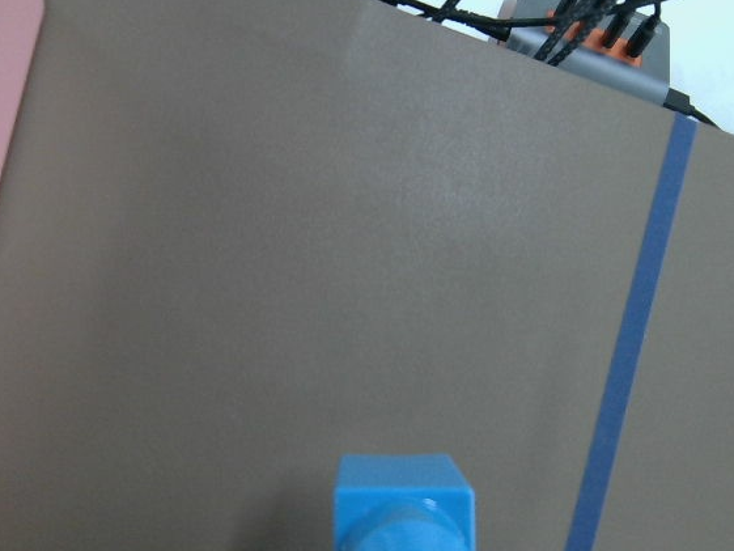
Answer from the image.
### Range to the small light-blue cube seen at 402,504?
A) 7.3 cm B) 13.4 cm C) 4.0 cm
B)

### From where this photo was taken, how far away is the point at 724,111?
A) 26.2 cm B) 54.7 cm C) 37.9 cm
C)

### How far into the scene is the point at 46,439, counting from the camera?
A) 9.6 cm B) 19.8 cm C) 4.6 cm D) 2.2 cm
B)

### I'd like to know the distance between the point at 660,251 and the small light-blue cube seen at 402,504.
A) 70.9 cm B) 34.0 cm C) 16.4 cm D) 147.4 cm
C)

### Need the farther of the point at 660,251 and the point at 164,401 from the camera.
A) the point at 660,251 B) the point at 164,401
A)

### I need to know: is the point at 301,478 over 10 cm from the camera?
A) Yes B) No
A)

